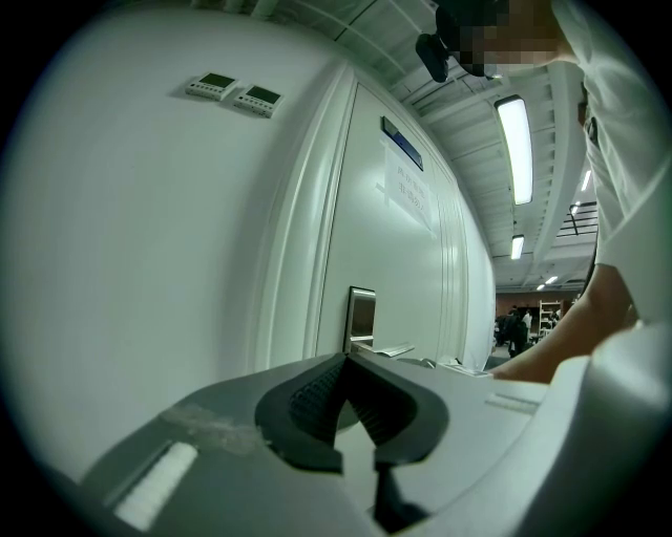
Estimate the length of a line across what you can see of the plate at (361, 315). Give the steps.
True size ~ 11.2 cm
Edge pixels: (358, 342), (364, 288)
Apparent size = sqrt((364 - 358)**2 + (342 - 288)**2) = 54 px
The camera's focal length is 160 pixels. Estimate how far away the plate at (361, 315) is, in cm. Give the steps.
Distance from the camera = focal length * true size / apparent size = 160 * 11.2 / 54 = 33.2 cm
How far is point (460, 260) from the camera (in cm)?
78.5
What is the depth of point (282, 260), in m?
0.214
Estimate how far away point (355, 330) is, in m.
0.301
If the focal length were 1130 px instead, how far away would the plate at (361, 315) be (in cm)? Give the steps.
Distance from the camera = focal length * true size / apparent size = 1130 * 11.2 / 54 = 234.4 cm
